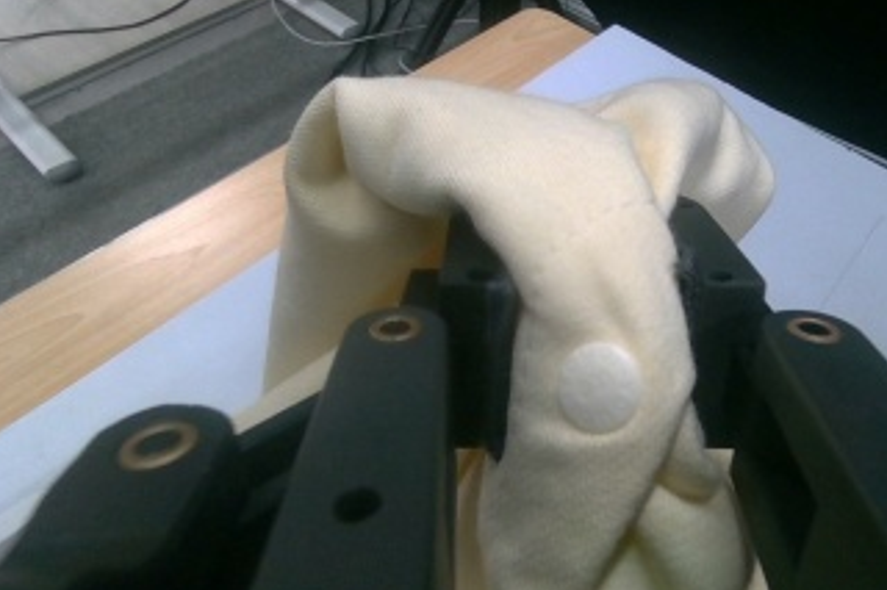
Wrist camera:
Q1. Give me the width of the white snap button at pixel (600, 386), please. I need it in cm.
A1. 1.1 cm

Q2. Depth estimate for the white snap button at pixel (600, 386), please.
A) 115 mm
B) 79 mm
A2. B

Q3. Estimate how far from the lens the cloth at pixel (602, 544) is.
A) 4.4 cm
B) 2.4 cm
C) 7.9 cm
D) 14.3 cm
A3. C

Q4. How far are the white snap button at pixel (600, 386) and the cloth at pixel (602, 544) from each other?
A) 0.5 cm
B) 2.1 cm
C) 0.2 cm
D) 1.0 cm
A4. B

